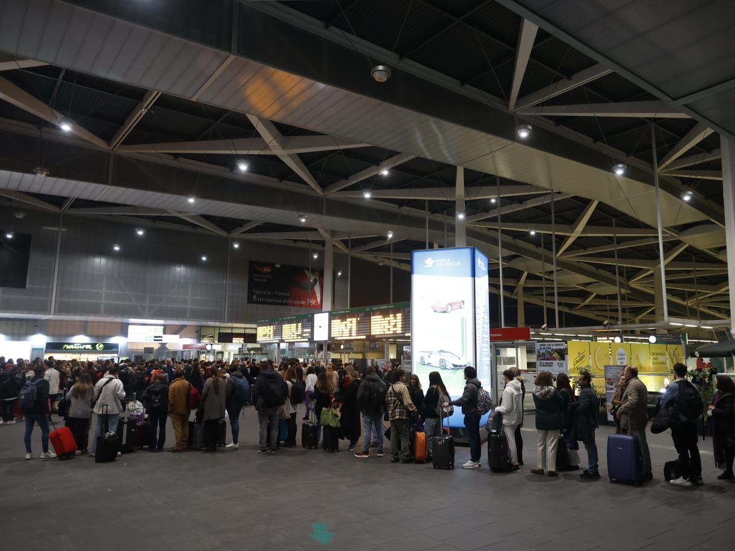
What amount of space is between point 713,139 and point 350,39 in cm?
943

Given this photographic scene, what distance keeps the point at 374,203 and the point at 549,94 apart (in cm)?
1032

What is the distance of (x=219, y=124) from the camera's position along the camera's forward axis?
1443 cm

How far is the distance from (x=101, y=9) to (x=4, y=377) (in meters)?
11.4

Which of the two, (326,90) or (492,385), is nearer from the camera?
(326,90)

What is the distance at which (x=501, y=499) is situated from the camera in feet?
19.9

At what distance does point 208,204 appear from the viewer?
18.0 m

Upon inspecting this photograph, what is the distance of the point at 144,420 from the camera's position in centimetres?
982

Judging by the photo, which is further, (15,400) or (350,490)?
(15,400)

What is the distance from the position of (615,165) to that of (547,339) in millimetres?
5201

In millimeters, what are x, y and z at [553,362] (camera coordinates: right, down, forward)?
(4586, 2146, 12573)

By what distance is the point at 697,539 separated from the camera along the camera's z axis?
4663mm

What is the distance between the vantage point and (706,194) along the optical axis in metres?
16.1

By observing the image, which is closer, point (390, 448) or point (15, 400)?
point (390, 448)

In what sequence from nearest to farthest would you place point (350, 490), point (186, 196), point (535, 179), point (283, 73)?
point (350, 490) < point (283, 73) < point (535, 179) < point (186, 196)

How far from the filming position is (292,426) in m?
10.1

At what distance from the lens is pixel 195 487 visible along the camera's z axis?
6777 mm

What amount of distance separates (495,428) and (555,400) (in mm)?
1080

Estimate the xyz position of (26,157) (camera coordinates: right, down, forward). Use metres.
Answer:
(-9.61, -3.32, 14.96)

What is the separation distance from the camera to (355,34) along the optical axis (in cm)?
955

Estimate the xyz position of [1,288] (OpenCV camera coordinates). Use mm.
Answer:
(-15775, 561, 22880)

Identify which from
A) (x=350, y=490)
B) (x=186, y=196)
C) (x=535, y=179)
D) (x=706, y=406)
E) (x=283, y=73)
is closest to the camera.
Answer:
(x=350, y=490)

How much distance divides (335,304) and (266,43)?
22801 millimetres
